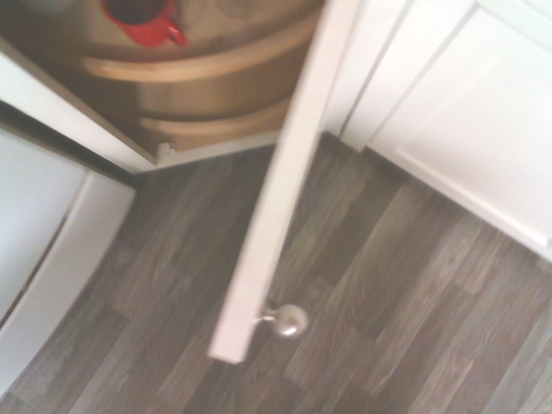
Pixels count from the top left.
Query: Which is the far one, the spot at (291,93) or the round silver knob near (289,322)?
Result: the spot at (291,93)
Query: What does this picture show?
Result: It is a slightly blurry view looking down at white kitchen-style cabinets and a grey-brown wood-look floor.
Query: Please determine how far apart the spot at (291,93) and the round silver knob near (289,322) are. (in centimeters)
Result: 68.5 cm
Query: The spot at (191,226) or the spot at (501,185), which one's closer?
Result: the spot at (501,185)
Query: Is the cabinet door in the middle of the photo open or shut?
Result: It is open.
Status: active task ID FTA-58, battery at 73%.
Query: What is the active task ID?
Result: The active task ID is FTA-58.
